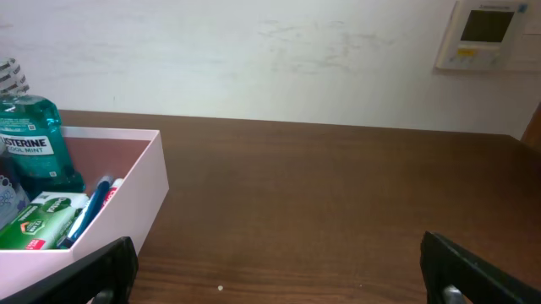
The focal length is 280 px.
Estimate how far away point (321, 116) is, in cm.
61.4
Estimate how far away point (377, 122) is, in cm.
61.8
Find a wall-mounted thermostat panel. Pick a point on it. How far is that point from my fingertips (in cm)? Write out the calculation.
Where the fingertips would meet: pixel (267, 251), depth ≈ 9.5 cm
Wall-mounted thermostat panel: pixel (482, 34), depth ≈ 51.0 cm
Forward = object depth − fingertip depth = 51.0 − 9.5 = 41.5 cm
Right of the fingertips ≈ 40.2 cm
Down from the fingertips ≈ -25.4 cm
Straight-line distance = √(forward² + right² + down²) = √(41.5² + 40.2² + (-25.4)²) = 63.1 cm
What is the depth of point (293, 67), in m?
0.564
